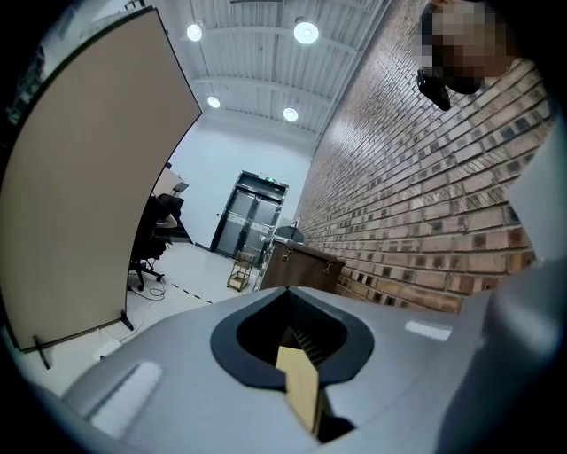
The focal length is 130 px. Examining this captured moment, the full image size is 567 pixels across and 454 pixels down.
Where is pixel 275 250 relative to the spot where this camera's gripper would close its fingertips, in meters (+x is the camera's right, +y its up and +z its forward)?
(-0.050, -0.081, 0.569)

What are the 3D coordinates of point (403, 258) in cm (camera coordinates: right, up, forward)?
(49.1, -14.0, 43.3)

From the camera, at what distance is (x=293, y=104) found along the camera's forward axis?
394.8 centimetres

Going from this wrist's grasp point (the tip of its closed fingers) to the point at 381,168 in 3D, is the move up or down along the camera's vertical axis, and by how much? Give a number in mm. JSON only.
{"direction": "up", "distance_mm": 432}

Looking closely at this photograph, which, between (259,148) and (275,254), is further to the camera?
(259,148)

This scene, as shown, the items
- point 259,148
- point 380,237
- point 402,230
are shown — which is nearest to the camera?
point 402,230

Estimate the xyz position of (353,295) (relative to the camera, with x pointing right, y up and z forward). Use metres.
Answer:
(0.387, -0.401, 0.650)

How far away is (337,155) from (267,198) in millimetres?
3238

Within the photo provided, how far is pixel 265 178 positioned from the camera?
15.542ft

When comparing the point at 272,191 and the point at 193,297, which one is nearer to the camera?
the point at 193,297

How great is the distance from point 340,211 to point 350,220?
0.243 metres

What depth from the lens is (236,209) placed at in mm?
4602

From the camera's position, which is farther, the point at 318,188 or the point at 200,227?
the point at 200,227

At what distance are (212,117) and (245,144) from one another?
7.829 ft

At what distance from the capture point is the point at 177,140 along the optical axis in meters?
0.761

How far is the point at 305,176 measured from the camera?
16.172 feet

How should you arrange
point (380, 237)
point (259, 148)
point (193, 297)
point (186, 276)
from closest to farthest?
point (380, 237) → point (193, 297) → point (186, 276) → point (259, 148)

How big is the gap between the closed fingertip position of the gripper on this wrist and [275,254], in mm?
576

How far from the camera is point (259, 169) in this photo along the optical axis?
475.3cm

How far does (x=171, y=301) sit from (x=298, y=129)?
6625 mm

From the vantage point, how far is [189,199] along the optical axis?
4309 mm

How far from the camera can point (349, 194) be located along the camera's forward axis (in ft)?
3.688

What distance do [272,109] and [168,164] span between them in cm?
432.5

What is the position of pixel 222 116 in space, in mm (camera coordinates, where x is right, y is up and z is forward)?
(-2745, 4841, 4720)

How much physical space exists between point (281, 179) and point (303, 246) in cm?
452.9

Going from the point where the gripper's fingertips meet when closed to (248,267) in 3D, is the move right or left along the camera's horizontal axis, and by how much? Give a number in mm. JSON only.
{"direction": "left", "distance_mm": 738}

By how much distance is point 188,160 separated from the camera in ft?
14.373
